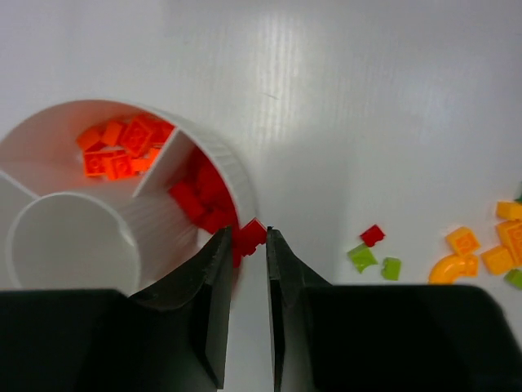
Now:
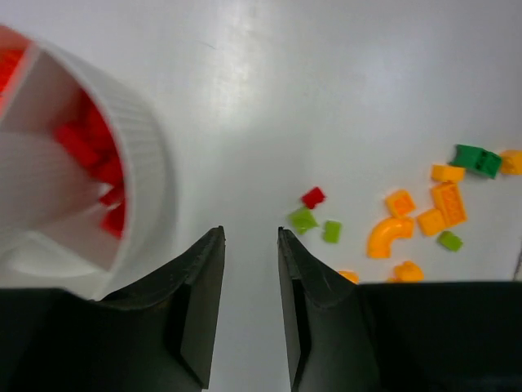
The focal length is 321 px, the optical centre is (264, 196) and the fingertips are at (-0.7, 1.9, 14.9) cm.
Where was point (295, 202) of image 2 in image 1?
[354, 240]
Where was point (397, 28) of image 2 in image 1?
[452, 67]
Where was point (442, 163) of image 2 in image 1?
[509, 200]
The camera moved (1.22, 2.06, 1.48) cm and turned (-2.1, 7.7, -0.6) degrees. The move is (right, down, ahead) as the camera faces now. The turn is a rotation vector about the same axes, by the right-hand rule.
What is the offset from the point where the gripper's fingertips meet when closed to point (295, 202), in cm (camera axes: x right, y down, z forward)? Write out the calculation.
Match in image 1: (354, 240)
Lens distortion: small
Corrected for the turn = (354, 240) rotated by (2.1, -7.7, 0.6) degrees = (308, 228)
Parallax in y = 228 - 202 = 26 px
Pixels from centre = 228 - 196 = 32 px
Depth = (focal length · move down - pixels from centre · move ahead) / parallax = (321 · 2.06 - 32 · 1.48) / 26 = (661.26 - 47.36) / 26 = 613.9 / 26 = 23.6 cm
Right of the camera = (x - centre x) · depth / focal length = (295 - 264) · 23.6 / 321 = 2.3 cm
Down from the camera = (y - centre y) · depth / focal length = (202 - 196) · 23.6 / 321 = 0.4 cm
Offset = (right, down, depth) - fingertips = (2.3, 0.4, 23.6) - (-0.7, 1.9, 14.9) = (3.0, -1.5, 8.7) cm
Would closing now pinch that exact spot? no
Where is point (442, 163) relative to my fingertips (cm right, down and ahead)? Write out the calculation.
Match in image 1: (509, 200)
Lens distortion: small
Corrected for the turn = (509, 200) rotated by (2.1, -7.7, 0.6) degrees = (447, 191)
Parallax in y = 191 - 163 = 28 px
Pixels from centre = 191 - 196 = -5 px
Depth = (focal length · move down - pixels from centre · move ahead) / parallax = (321 · 2.06 - (-5) · 1.48) / 28 = (661.26 - (-7.4)) / 28 = 668.66 / 28 = 23.9 cm
Right of the camera ≈ 13.4 cm
Down from the camera ≈ -2.5 cm
Offset = (right, down, depth) - fingertips = (13.4, -2.5, 23.9) - (-0.7, 1.9, 14.9) = (14.1, -4.4, 9.0) cm
Would closing now pinch that exact spot? no
